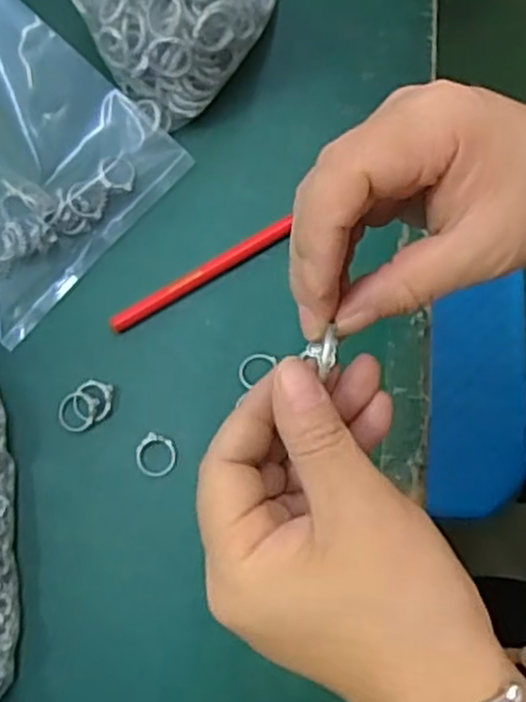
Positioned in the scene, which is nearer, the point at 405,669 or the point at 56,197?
the point at 405,669

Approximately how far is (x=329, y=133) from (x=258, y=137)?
0.141 feet

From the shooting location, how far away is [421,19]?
0.460 m

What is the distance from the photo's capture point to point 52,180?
416mm

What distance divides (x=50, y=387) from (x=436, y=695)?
26.4 cm

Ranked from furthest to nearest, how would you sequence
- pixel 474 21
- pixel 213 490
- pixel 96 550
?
pixel 474 21 > pixel 96 550 > pixel 213 490

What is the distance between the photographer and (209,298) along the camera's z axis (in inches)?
16.70

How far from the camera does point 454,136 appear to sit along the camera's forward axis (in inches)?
8.87

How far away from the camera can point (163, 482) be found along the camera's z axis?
0.399 meters

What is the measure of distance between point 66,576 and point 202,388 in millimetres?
118

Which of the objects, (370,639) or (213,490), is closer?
(370,639)

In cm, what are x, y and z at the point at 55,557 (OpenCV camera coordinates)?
(-10.7, 10.5, 38.9)

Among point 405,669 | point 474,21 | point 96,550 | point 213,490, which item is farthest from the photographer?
point 474,21

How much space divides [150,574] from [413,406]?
0.545 feet

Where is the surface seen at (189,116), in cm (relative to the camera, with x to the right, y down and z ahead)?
(-4.3, -13.6, 42.5)

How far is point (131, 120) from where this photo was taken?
42.4 centimetres

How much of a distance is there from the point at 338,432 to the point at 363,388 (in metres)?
0.031

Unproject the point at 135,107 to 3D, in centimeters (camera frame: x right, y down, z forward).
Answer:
(-7.4, -14.2, 42.5)

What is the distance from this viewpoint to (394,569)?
8.40 inches

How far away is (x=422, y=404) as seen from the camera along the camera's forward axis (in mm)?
416

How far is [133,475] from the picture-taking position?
1.309 feet

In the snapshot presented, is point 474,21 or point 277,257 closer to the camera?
point 277,257

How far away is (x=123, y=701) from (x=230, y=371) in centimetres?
17.1
